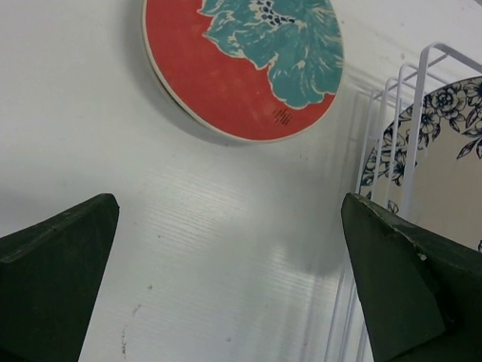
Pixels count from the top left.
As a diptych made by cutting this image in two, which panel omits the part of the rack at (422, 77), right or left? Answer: left
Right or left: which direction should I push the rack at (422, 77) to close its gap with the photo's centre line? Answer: left
